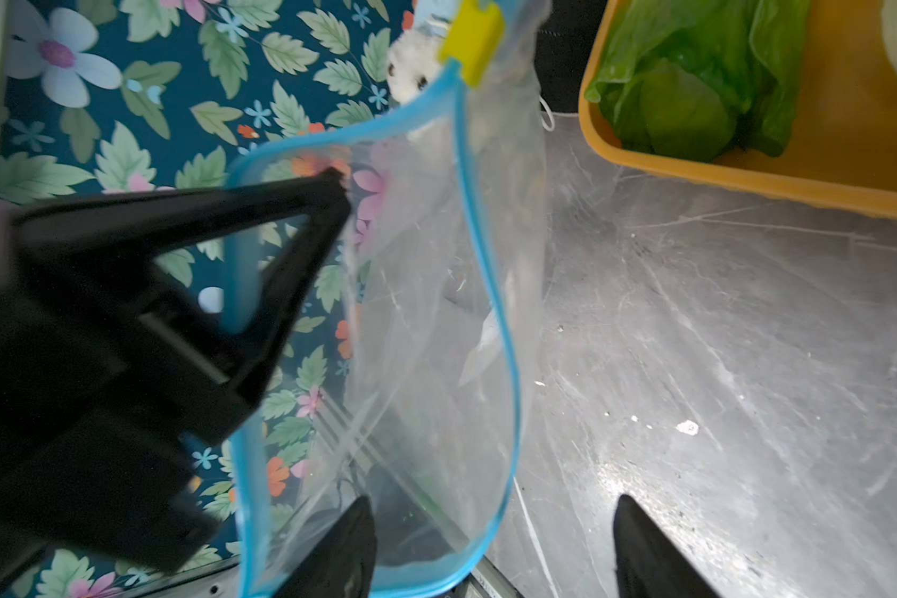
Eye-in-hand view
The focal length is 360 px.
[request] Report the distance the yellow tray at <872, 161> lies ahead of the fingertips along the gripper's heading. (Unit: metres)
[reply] Roughly 0.142 m ahead of the tips.
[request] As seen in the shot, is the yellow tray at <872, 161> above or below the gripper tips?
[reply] The yellow tray at <872, 161> appears above the gripper tips in the shot.
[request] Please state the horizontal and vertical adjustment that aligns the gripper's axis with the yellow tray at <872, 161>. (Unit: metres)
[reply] Move 0.206 m to the right and 0.070 m up.
